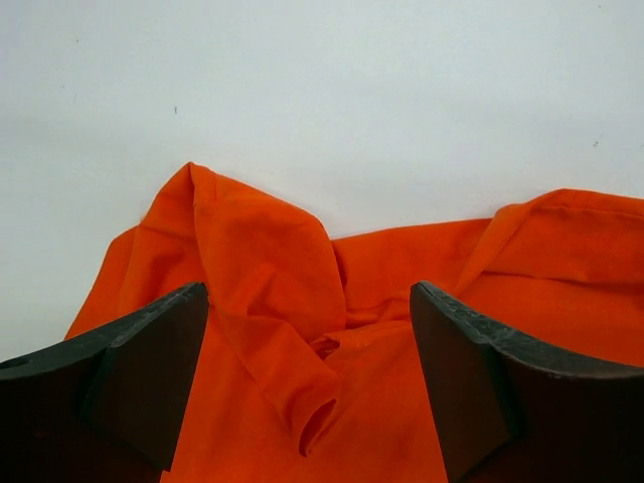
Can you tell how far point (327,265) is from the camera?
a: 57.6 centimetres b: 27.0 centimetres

b

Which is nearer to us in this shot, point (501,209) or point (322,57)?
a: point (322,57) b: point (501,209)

b

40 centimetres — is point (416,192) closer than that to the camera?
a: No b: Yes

b

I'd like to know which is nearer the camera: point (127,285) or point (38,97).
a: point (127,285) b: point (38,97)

a

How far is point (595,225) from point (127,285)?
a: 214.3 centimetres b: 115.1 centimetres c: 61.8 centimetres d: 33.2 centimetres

d

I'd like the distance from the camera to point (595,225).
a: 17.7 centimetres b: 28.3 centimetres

b

